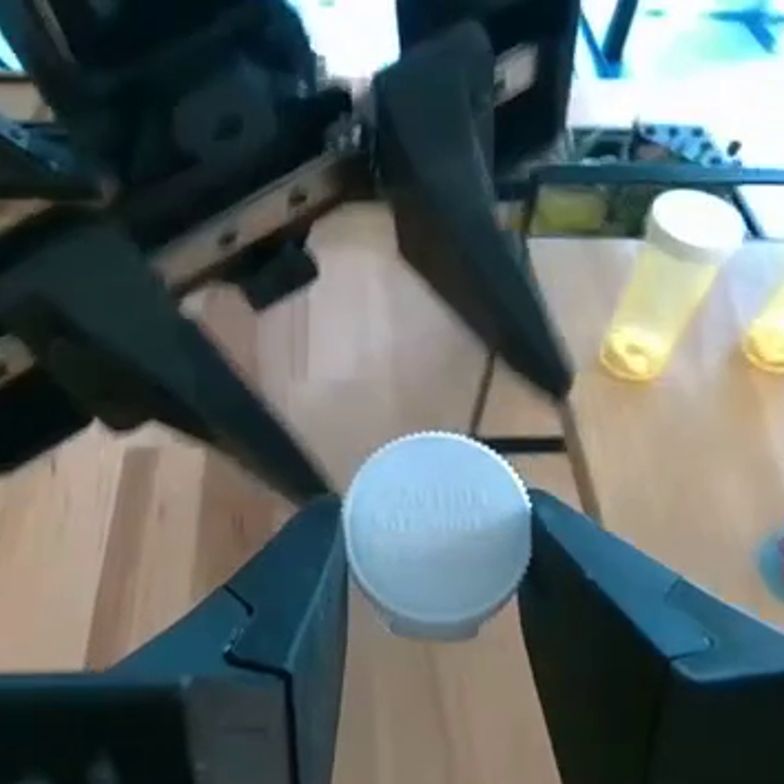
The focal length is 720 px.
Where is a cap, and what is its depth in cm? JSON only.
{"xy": [435, 521], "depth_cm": 9.7}
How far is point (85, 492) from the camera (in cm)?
37.4
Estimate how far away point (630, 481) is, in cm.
22.2
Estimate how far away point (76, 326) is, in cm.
13.8
